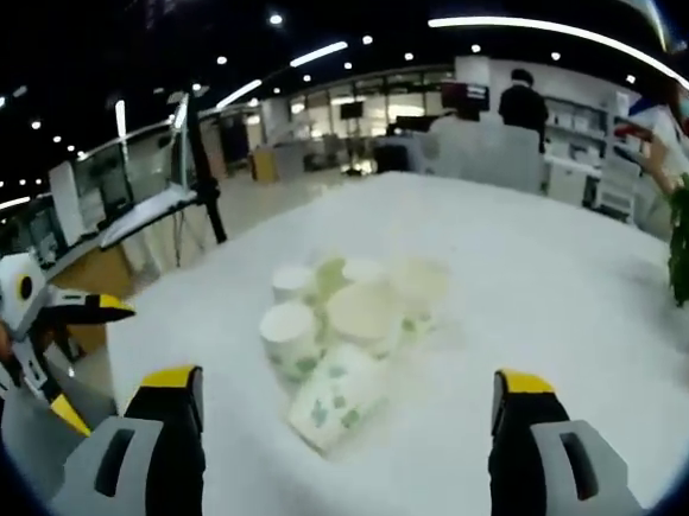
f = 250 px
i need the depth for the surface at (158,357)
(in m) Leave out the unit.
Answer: 0.272
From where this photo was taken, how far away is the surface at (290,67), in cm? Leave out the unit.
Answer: 385.8
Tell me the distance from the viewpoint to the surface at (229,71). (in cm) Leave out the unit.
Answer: 361.8
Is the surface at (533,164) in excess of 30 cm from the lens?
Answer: Yes.
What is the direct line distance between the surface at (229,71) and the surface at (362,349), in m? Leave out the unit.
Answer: 5.641
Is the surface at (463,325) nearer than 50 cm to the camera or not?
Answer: Yes.
